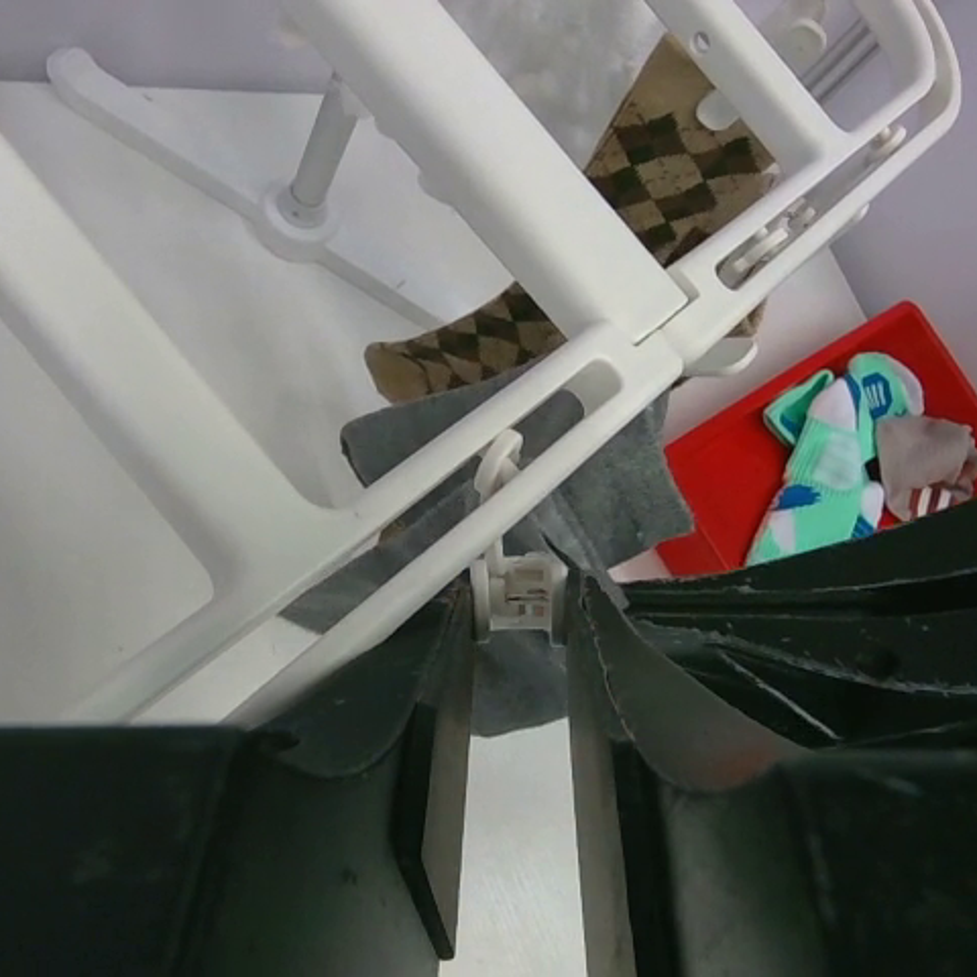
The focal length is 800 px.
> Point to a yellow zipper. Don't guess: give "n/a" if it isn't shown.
n/a
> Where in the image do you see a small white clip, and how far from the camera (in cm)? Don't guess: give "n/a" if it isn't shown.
[524, 581], 14 centimeters
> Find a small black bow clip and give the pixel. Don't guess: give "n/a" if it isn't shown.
n/a
